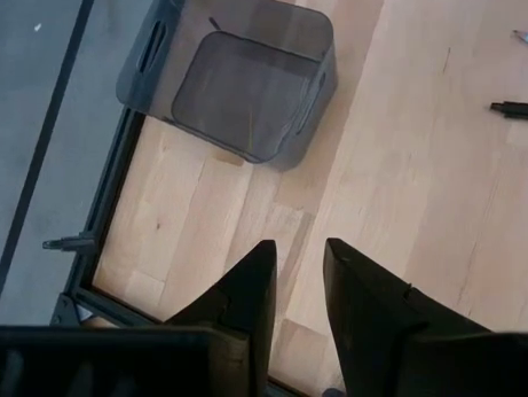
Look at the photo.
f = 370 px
(1) Which way is the black pen at (518, 110), left or right of the gripper jaws? Reply in plain English.
Solution: Looks like right.
(2) How far forward must the end effector still travel before its fingertips come level with the black pen at (518, 110)? Reply in plain English.
Solution: 22.0 centimeters from the fingertips.
(3) Describe the move, relative to the hand, that would put the fingertips at the grey bin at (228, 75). Reply in plain English.
Solution: The move is 5.3 centimeters left, 3.9 centimeters up and 34.3 centimeters forward.
(4) In the eye-in-hand camera, how far vertically is the black pen at (518, 110) from the gripper's approach line? Reply in plain English.
Solution: Roughly 1.5 centimeters up.
